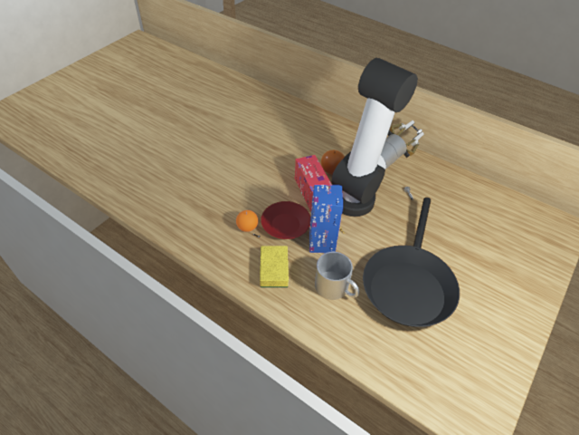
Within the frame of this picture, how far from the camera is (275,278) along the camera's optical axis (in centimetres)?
116.4

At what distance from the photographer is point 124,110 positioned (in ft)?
5.481

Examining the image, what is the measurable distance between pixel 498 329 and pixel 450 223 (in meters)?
0.339

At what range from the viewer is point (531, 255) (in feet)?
4.190

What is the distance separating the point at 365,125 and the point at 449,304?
1.625 feet

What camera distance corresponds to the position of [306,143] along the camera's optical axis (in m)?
1.567

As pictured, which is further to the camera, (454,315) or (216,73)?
(216,73)

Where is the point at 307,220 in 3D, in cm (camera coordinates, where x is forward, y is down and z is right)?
(131.6, 0.9, 5.1)

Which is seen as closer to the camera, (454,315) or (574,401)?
(454,315)

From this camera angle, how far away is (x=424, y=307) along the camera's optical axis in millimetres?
1156

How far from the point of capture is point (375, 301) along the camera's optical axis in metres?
1.164

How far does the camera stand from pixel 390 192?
4.669 ft

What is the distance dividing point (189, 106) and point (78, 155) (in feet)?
1.418

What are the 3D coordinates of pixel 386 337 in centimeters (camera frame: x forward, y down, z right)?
(110.4, 28.8, 23.4)

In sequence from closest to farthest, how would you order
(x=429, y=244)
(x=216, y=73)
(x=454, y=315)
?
(x=454, y=315) → (x=429, y=244) → (x=216, y=73)

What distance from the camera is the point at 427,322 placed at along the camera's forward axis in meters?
1.129

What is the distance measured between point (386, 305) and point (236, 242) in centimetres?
44.0
